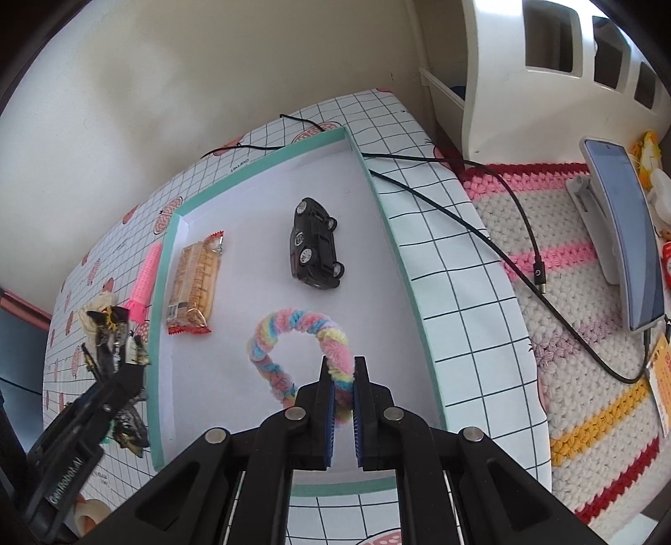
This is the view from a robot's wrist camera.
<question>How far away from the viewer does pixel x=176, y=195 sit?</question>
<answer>around 34.9 cm</answer>
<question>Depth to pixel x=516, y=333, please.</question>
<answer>around 14.0 cm</answer>
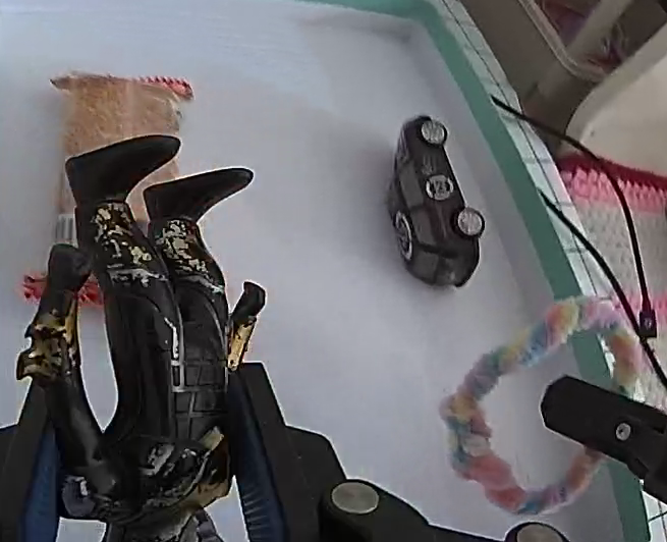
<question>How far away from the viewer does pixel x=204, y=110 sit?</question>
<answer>around 25.4 cm</answer>
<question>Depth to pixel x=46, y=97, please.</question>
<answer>around 22.3 cm</answer>
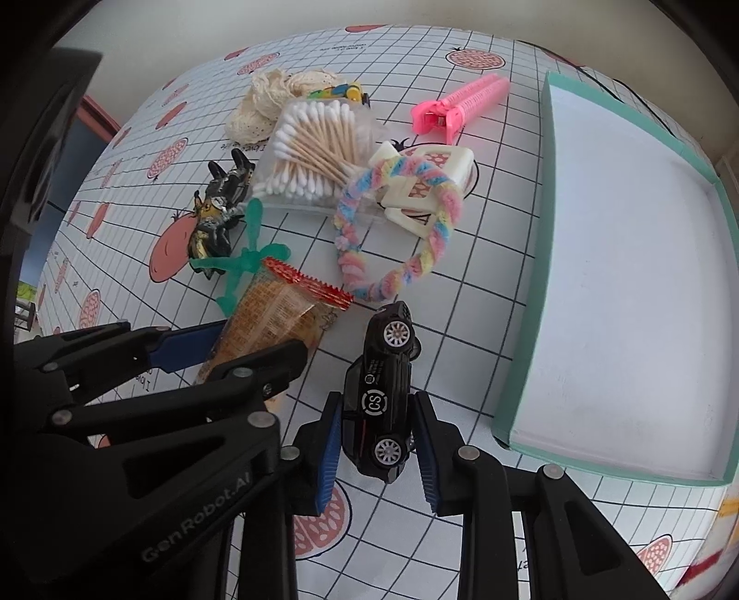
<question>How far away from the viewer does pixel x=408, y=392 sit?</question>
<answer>around 10.5 cm</answer>
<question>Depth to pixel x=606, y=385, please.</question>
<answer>around 11.2 cm</answer>
